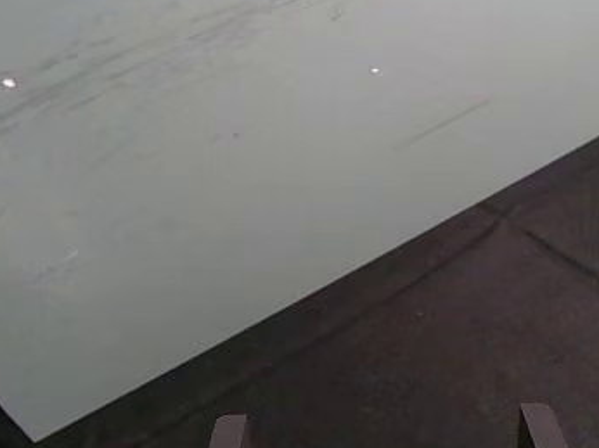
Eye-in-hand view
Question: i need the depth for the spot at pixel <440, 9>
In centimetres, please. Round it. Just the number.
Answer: 70

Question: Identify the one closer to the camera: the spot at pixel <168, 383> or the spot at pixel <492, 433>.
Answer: spot at pixel <492, 433>

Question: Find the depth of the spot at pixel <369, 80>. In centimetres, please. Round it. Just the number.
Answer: 71

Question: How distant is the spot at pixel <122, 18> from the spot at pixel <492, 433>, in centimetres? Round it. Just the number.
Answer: 49

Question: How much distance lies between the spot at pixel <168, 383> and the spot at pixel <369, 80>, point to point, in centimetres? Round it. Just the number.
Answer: 36

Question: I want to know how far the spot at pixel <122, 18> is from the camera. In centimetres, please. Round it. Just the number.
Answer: 64

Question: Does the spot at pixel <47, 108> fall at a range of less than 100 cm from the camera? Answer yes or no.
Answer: yes

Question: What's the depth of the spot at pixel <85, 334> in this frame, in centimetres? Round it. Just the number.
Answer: 76

